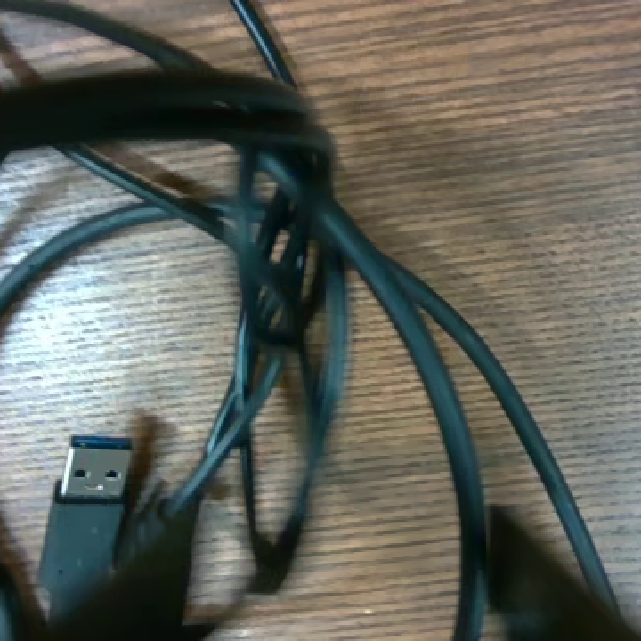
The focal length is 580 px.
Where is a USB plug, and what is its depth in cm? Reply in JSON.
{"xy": [88, 510], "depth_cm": 12.5}
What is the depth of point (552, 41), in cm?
11.3
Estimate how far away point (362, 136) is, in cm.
11.8
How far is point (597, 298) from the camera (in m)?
0.120
